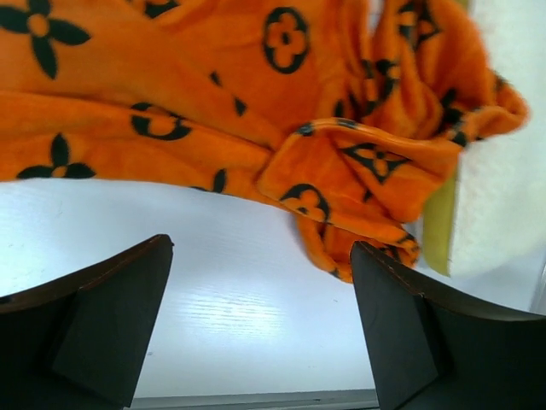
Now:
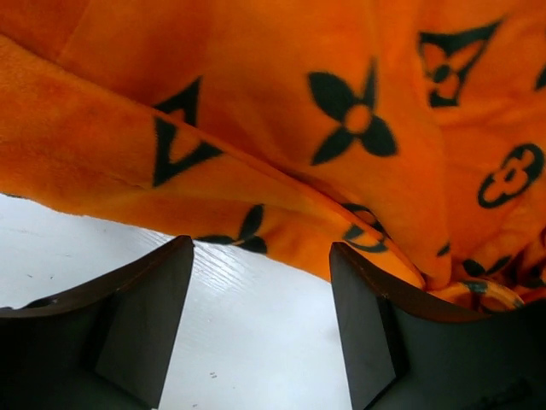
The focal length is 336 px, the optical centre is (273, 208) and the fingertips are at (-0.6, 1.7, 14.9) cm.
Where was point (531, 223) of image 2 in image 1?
[335, 64]
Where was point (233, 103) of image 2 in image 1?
out of view
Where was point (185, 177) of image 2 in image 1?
out of view
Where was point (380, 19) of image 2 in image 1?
out of view
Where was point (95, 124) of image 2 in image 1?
out of view
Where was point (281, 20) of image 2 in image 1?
out of view
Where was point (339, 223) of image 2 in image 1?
[118, 119]
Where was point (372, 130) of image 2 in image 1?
[55, 28]
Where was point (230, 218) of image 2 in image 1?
[37, 152]
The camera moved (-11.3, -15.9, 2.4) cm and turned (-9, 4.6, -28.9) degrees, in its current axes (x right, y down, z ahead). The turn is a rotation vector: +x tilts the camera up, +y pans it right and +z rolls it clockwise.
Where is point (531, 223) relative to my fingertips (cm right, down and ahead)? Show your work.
Match in image 1: (335, 64)
Lens distortion: small
Corrected for the turn = (335, 64) rotated by (9, -4.6, 28.9) degrees = (390, 48)
Parallax in y = 48 - 223 = -175 px
Pixels from centre = 48 - 208 = -160 px
Depth = (focal length · move down - pixels from centre · move ahead) / parallax = (336 · (-15.9) - (-160) · 2.4) / (-175) = (-5342.4 - (-384)) / (-175) = -4958.4 / (-175) = 28.3 cm
Right of the camera ≈ 22.1 cm
Down from the camera ≈ 1.3 cm
From the fingertips = (right, down, depth) - fingertips = (22.1, 1.3, 28.3) - (-0.6, 1.7, 14.9) = (22.7, -0.4, 13.4) cm
Between the fingers? no
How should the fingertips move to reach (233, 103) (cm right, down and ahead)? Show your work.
Match in image 1: out of view, so can't triangulate
Depth ≈ 15.1 cm
Right of the camera = (x - centre x) · depth / focal length = (233 - 273) · 15.1 / 336 = -1.8 cm
Down from the camera = (y - centre y) · depth / focal length = (103 - 208) · 15.1 / 336 = -4.7 cm
From the fingertips = (right, down, depth) - fingertips = (-1.8, -4.7, 15.1) - (-0.6, 1.7, 14.9) = (-1.2, -6.4, 0.2) cm
Between the fingers? no
